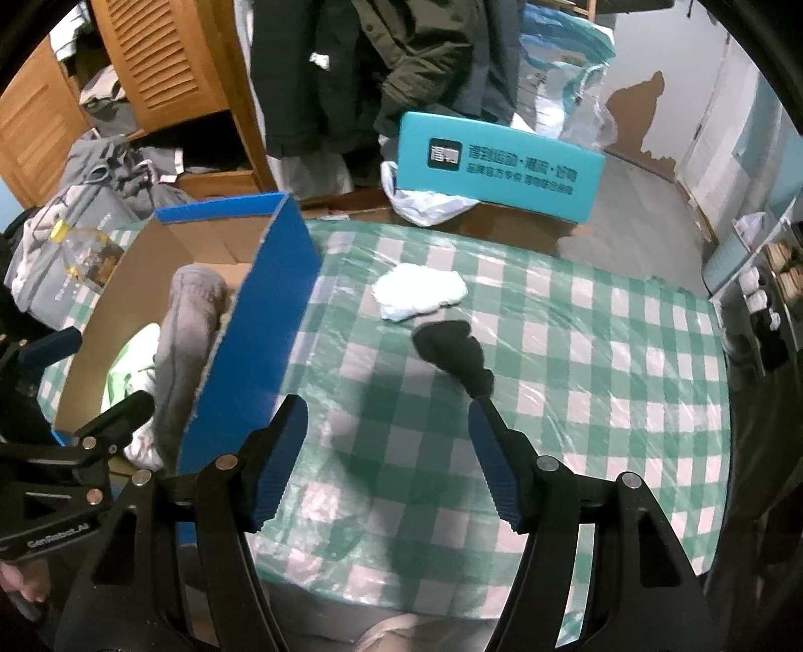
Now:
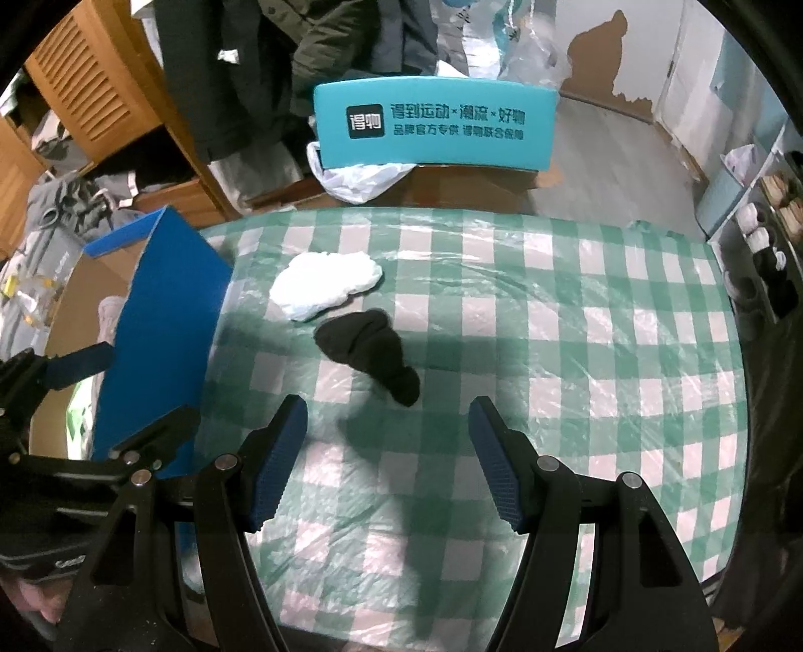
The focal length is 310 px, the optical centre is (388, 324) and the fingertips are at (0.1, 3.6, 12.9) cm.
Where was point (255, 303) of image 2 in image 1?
[347, 299]
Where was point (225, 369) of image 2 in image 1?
[316, 355]
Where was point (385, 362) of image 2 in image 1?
[471, 365]
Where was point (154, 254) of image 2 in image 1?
[276, 234]
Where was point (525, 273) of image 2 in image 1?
[571, 308]
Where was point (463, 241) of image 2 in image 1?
[527, 276]
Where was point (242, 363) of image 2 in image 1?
[333, 351]
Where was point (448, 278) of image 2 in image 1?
[514, 304]
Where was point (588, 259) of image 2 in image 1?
[617, 303]
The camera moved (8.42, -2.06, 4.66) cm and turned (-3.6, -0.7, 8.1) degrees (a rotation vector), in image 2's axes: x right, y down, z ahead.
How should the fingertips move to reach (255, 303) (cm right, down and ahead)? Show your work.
Match in image 1: (347, 299)
Lens distortion: too large to triangulate
Depth ~ 27.8 cm
Right of the camera ~ -12.8 cm
Down from the camera ~ -2.0 cm
From the fingertips = (right, down, depth) - fingertips = (-12.8, -2.0, 27.8) - (0.1, 3.6, 12.9) = (-12.9, -5.6, 14.9) cm
Between the fingers? no
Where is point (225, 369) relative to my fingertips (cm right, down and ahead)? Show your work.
Match in image 1: (316, 355)
Lens distortion: too large to triangulate
Depth ~ 25.5 cm
Right of the camera ~ -15.0 cm
Down from the camera ~ 4.2 cm
From the fingertips = (right, down, depth) - fingertips = (-15.0, 4.2, 25.5) - (0.1, 3.6, 12.9) = (-15.1, 0.6, 12.6) cm
Between the fingers? no
